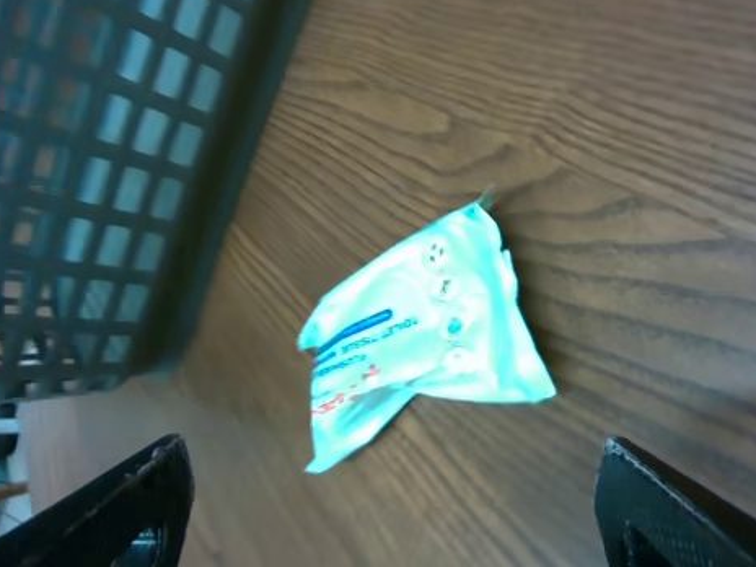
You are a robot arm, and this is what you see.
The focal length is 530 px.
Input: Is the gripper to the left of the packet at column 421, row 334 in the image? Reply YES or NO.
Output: YES
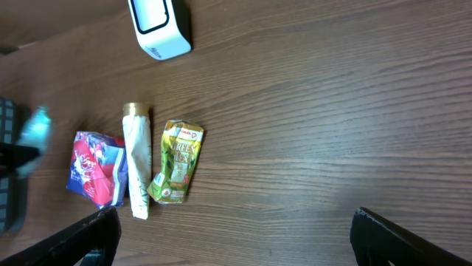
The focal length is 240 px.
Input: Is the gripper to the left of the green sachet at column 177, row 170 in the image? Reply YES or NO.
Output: NO
